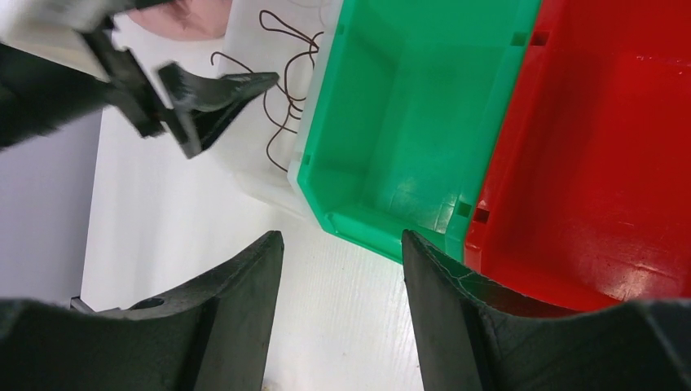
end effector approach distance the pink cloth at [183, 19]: 36.9 cm.
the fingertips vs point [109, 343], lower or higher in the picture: Higher.
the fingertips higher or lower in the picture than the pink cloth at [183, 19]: Lower.
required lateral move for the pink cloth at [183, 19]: Left.
